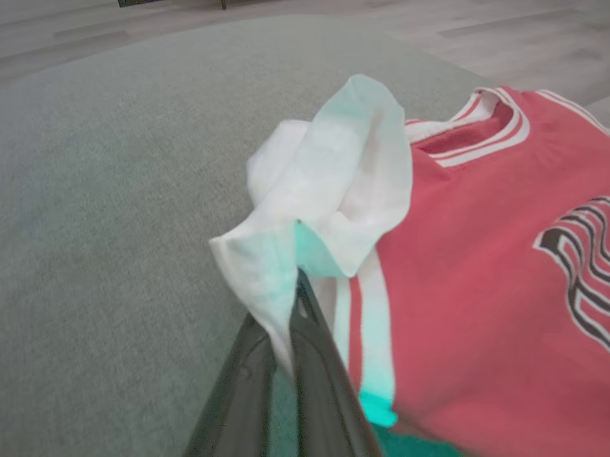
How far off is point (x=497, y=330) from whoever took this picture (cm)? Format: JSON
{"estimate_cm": 12.2}
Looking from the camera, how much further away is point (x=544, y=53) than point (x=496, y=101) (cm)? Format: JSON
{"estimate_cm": 131.9}
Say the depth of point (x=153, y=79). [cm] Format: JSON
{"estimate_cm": 31.4}
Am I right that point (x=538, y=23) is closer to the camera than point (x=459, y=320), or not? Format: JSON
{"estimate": false}
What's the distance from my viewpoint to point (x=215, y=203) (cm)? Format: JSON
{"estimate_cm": 19.4}
